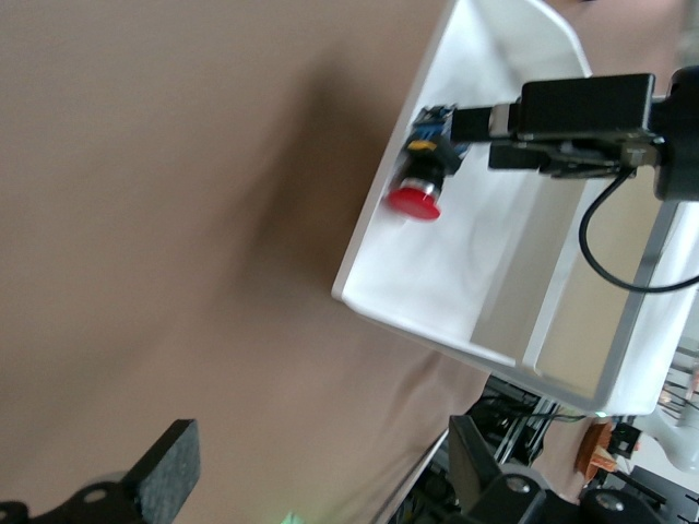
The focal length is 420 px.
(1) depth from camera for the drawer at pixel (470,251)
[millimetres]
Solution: 410 millimetres
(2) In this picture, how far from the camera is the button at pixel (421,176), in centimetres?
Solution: 30.0 centimetres
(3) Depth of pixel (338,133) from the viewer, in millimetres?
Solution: 443 millimetres
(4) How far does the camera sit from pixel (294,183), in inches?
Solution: 16.6 inches
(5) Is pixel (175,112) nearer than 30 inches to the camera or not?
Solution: Yes
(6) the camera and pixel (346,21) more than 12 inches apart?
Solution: Yes
